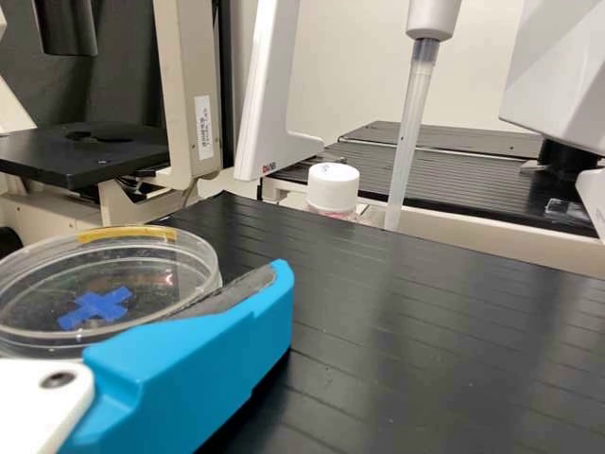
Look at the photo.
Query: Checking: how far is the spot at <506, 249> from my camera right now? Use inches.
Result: 13.3
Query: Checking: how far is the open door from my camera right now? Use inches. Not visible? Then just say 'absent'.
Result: absent
